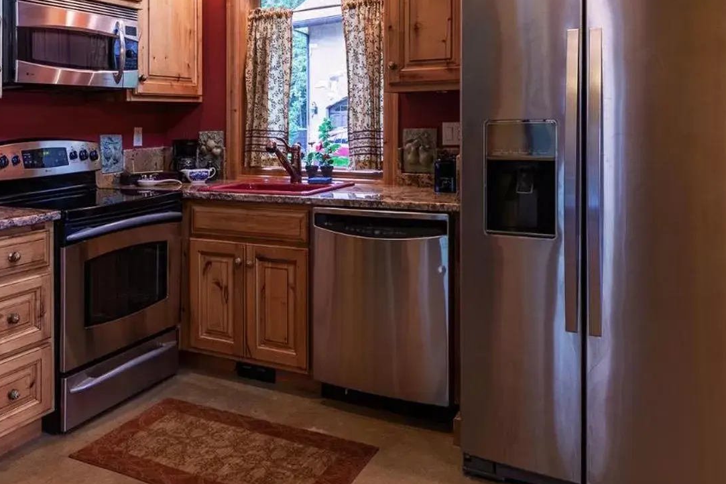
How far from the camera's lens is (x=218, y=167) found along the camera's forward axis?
4002 mm

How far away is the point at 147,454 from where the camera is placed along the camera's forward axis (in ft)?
8.37

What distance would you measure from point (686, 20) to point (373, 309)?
1.53 m

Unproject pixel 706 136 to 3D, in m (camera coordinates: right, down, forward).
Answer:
(0.97, -0.31, 2.09)

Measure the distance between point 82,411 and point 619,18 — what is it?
2.43m

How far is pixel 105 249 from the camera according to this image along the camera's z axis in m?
2.76

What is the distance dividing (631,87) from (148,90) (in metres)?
2.40

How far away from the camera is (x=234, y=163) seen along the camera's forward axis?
3967 millimetres

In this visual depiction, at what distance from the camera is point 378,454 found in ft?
8.83

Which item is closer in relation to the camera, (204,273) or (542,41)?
(542,41)

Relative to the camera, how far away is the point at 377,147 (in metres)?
3.64

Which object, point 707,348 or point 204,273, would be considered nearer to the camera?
point 707,348

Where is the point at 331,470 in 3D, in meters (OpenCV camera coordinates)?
(-0.13, 0.82, 2.53)

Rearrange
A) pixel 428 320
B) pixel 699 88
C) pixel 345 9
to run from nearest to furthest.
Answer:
pixel 699 88 < pixel 428 320 < pixel 345 9

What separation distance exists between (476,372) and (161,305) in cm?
154

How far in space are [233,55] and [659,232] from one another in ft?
8.53

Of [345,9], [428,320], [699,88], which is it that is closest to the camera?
[699,88]

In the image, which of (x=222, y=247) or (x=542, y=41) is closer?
(x=542, y=41)

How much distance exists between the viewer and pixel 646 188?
216cm

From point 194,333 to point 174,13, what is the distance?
1.77m

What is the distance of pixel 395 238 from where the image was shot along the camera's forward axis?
282 centimetres

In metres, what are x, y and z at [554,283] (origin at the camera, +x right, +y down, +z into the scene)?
(0.59, 0.13, 2.28)

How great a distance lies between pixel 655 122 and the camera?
2126 millimetres
